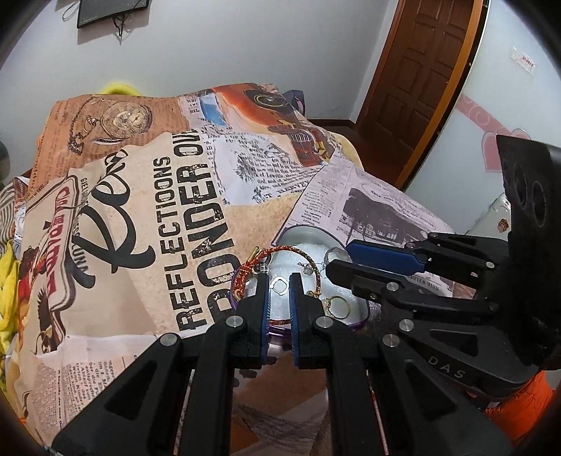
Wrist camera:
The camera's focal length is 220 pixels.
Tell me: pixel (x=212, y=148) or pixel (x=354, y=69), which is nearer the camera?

Pixel (x=212, y=148)

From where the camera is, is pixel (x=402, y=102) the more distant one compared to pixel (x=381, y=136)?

No

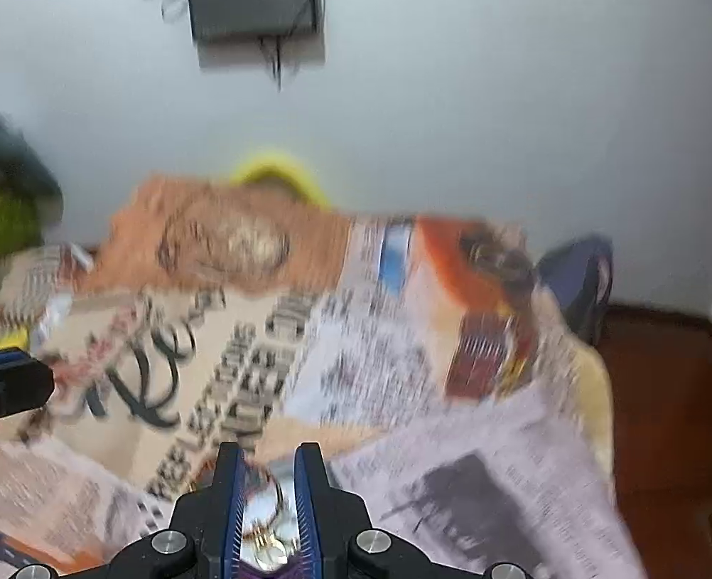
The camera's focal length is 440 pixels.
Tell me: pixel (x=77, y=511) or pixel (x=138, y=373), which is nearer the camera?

Pixel (x=77, y=511)

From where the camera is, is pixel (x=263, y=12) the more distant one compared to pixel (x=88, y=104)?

No

